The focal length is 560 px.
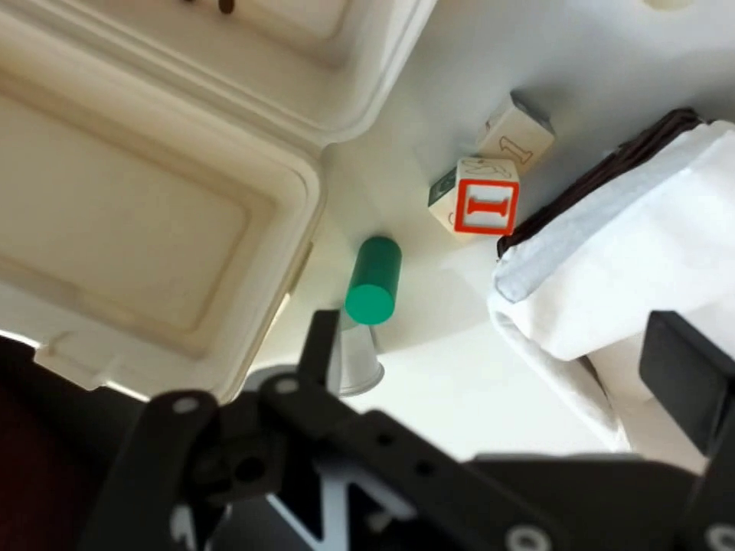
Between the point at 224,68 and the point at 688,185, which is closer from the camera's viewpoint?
the point at 688,185

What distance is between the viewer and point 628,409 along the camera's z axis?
0.29m

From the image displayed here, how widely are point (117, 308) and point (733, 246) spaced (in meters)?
0.29

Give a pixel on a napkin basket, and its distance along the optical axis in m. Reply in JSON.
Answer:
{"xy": [671, 245], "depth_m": 0.227}

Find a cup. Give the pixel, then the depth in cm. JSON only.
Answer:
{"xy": [357, 360], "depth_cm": 37.3}

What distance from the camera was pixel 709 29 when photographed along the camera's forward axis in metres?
0.28

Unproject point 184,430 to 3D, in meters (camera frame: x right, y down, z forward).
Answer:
(-0.032, 0.028, 0.101)

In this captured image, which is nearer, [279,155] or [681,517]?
[681,517]

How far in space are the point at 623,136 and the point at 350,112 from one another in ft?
0.50

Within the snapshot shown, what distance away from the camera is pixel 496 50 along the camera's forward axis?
0.29 metres

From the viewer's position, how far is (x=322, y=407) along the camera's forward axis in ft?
0.36

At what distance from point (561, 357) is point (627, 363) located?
48 millimetres

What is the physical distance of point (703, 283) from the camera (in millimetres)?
234

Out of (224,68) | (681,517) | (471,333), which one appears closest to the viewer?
(681,517)

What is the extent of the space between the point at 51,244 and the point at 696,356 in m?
0.29

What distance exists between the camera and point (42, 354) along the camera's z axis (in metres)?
0.26

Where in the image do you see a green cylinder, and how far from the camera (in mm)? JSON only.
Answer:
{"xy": [374, 279], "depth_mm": 315}

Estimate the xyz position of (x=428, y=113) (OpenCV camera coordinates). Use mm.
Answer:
(34, -91, 316)

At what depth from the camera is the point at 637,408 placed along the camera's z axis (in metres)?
0.29

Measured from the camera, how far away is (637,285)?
240 mm
